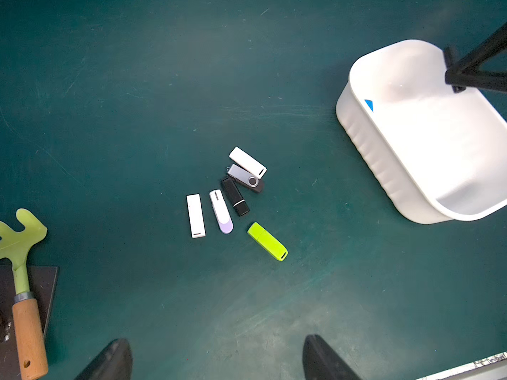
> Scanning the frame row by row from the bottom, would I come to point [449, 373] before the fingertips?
yes
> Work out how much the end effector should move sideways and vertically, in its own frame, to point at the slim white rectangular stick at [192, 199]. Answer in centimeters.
left: 3.6 centimeters, down: 6.4 centimeters
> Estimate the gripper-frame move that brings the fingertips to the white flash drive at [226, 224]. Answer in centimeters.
right: 0.9 centimeters, down: 8.7 centimeters, forward: 20.3 centimeters
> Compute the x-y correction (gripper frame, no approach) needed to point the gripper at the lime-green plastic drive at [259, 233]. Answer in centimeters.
right: 5.3 centimeters, down: 9.8 centimeters
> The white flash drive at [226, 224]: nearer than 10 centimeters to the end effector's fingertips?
no
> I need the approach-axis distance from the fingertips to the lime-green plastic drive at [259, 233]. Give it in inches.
7.8 inches
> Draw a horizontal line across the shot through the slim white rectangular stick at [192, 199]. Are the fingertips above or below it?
below
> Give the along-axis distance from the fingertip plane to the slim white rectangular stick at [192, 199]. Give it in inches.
8.9 inches
